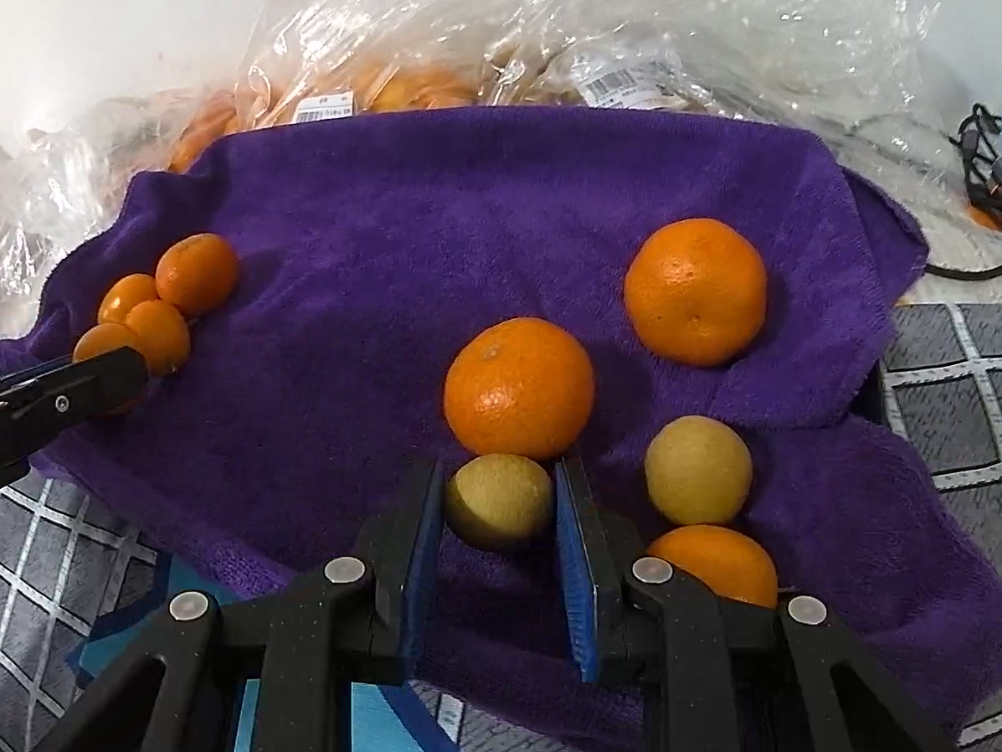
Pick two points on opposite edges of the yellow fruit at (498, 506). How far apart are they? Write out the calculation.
True size ≈ 2.2 cm
Edges: (496, 552), (501, 453)
Apparent size = √((501 - 496)² + (552 - 453)²) = 99 px
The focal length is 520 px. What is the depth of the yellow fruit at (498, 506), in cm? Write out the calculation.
Depth = focal length × true size / apparent size = 520 × 2.2 / 99 = 11.6 cm
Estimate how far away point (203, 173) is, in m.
0.26
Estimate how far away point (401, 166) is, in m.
0.24
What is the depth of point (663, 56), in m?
0.21
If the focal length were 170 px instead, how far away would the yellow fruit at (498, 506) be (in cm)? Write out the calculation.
Depth = focal length × true size / apparent size = 170 × 2.2 / 99 = 3.8 cm
